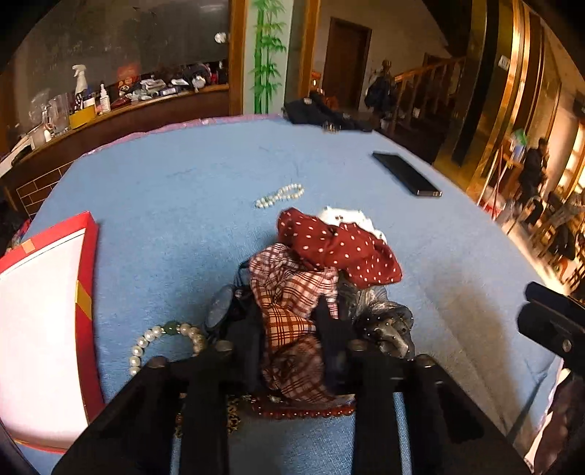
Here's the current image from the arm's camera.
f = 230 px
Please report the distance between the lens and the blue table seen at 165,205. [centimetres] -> 25.9 centimetres
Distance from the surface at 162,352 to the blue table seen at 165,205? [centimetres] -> 19.3 centimetres
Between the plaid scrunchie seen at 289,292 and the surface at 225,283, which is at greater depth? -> the surface at 225,283
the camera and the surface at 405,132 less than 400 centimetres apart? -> yes
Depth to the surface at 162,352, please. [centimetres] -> 13.7 centimetres
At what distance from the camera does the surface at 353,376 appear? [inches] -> 2.5 inches
